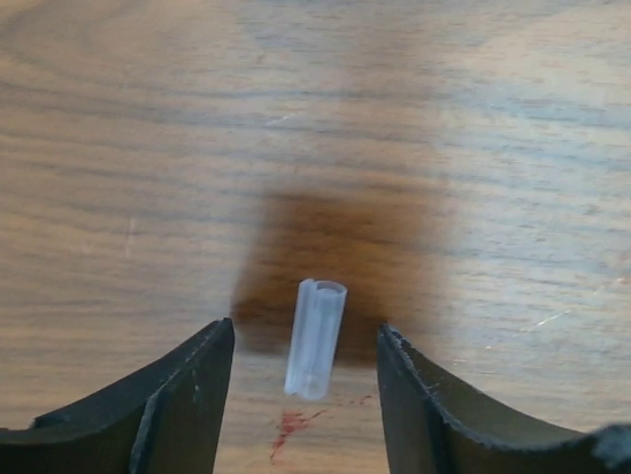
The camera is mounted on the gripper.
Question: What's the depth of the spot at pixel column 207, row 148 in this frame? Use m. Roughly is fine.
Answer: About 0.14 m.

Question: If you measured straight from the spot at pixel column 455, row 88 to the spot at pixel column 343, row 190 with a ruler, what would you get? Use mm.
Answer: About 43 mm.

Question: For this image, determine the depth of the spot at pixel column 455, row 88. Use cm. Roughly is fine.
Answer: It's about 12 cm away.

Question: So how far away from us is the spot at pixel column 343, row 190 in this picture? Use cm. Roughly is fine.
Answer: 14 cm or so.

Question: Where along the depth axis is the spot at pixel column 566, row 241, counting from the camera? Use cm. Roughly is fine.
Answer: 13 cm, roughly.

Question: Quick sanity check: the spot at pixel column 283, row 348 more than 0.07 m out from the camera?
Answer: yes

